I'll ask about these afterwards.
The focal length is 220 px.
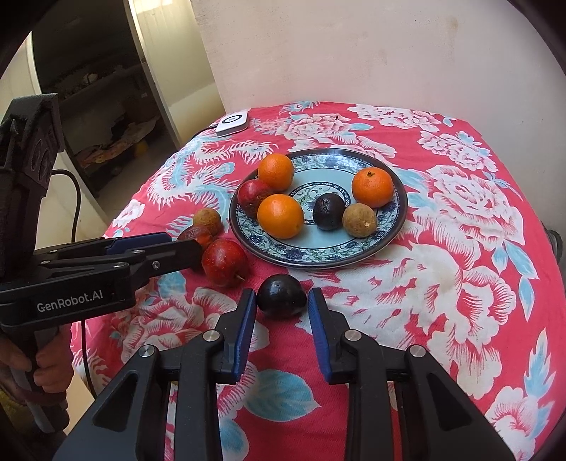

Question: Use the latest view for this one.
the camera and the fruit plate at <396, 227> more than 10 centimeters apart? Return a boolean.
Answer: true

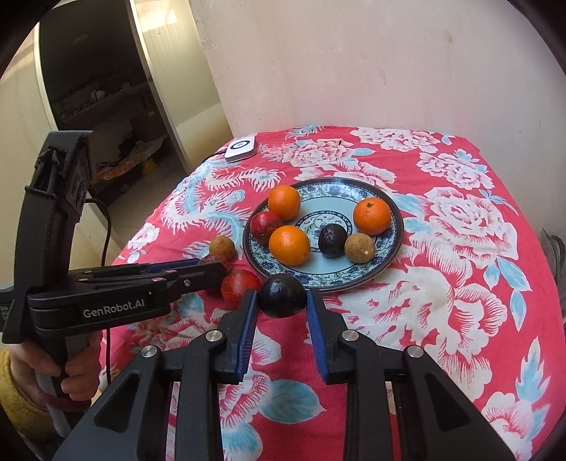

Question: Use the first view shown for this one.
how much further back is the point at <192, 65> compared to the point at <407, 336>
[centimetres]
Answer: 106.6 centimeters

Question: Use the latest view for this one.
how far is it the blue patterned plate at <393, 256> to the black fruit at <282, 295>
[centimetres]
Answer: 9.3 centimeters

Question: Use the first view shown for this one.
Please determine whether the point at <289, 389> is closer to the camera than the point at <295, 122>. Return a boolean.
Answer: true

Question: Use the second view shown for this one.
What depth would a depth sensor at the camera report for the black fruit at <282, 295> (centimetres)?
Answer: 11.4 centimeters

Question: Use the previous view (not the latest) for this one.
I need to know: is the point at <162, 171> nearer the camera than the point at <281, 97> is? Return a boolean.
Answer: true

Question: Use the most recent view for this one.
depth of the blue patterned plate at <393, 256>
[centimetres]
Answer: 15.0 centimeters

